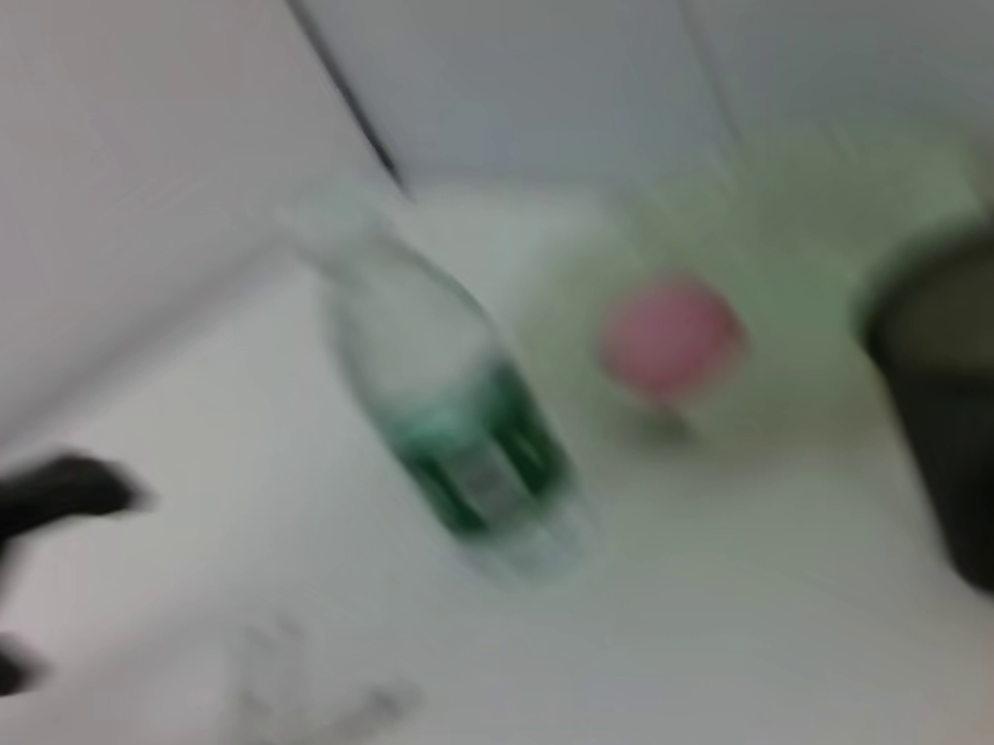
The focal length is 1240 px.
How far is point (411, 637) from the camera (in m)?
0.515
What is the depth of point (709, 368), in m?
0.531
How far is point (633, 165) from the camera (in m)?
0.768
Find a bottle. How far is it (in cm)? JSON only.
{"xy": [434, 376], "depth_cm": 45.8}
